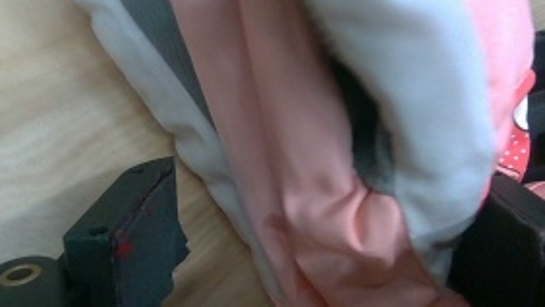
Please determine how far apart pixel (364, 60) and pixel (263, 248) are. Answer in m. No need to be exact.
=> Approximately 0.05 meters.
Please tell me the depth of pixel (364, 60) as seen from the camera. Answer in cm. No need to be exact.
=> Pixel (364, 60) sits about 7 centimeters away.
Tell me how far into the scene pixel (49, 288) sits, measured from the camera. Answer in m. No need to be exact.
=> It's roughly 0.06 meters from the lens.
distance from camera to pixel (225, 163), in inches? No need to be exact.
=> Estimated at 4 inches.
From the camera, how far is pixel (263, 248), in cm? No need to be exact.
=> It's 10 centimeters away.
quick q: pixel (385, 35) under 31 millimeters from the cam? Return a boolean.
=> False
